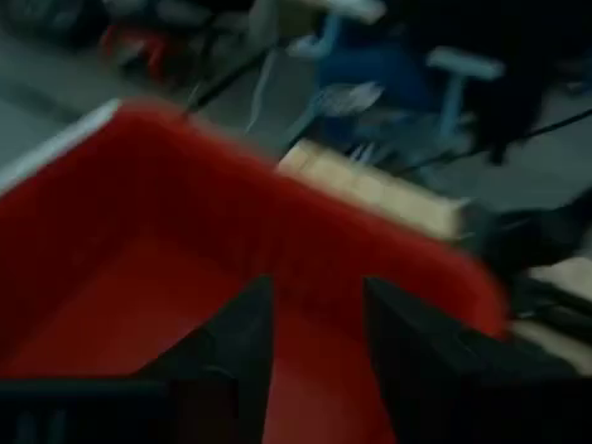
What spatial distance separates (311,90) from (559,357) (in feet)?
7.46

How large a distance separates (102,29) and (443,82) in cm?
220.7

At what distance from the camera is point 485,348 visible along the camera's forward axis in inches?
2.60

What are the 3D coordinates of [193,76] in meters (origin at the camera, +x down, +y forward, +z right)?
(-0.913, 2.541, -0.642)

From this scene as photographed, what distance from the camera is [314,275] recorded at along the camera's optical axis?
0.47 metres

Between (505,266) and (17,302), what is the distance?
607 millimetres

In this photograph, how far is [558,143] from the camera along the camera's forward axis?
2639 millimetres

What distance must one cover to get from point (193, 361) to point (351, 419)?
0.47m

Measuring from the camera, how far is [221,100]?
239.5cm

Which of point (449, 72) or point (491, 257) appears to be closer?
point (491, 257)

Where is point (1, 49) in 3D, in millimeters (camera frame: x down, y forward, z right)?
(-1065, 2446, -1818)

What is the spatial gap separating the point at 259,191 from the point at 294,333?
0.666ft

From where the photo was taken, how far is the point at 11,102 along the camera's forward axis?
6.976 feet

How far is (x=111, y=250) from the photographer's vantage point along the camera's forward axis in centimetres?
52.3

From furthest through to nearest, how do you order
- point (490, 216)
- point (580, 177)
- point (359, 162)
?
point (580, 177), point (359, 162), point (490, 216)

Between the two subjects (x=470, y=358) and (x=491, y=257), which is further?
(x=491, y=257)

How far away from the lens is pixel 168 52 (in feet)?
7.72

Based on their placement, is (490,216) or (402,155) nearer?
(490,216)

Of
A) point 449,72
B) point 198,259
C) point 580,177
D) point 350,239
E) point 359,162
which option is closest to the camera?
point 350,239

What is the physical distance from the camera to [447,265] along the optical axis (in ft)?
1.33

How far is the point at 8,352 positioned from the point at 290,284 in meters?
0.32

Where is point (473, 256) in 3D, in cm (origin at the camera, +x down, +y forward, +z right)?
(5.1, 61.1, 26.3)

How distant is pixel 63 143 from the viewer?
1.249 ft
